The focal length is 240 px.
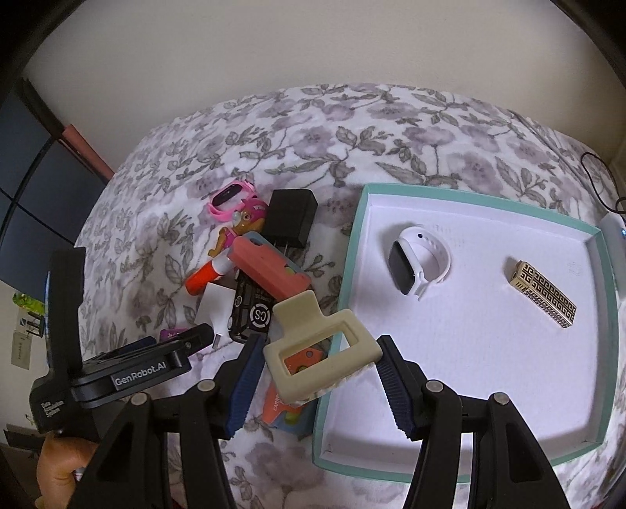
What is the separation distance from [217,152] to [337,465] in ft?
1.454

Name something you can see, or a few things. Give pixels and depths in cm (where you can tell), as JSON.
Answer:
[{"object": "white smartwatch", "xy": [418, 260]}, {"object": "gold patterned lighter", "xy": [545, 298]}, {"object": "teal tray", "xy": [348, 274], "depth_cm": 18.2}]

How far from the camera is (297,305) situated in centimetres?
11.2

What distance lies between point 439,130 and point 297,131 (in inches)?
7.87

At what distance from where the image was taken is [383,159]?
0.807 feet

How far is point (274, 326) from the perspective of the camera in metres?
0.204

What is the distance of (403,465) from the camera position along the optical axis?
0.439 ft

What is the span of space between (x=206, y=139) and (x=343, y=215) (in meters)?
0.352

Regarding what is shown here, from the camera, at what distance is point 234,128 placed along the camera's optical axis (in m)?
0.366

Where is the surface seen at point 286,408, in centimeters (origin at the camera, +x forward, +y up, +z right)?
(15.8, -9.8, -2.3)

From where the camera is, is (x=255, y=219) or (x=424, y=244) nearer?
(x=424, y=244)

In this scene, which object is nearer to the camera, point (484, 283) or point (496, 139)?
point (484, 283)

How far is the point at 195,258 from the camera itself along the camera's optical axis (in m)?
0.261

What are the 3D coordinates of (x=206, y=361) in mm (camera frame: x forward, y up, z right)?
(208, -83, -109)

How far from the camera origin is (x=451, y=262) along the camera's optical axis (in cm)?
16.4

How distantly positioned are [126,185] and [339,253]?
58.8 cm

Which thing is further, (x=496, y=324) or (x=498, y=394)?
(x=496, y=324)

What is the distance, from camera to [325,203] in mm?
242
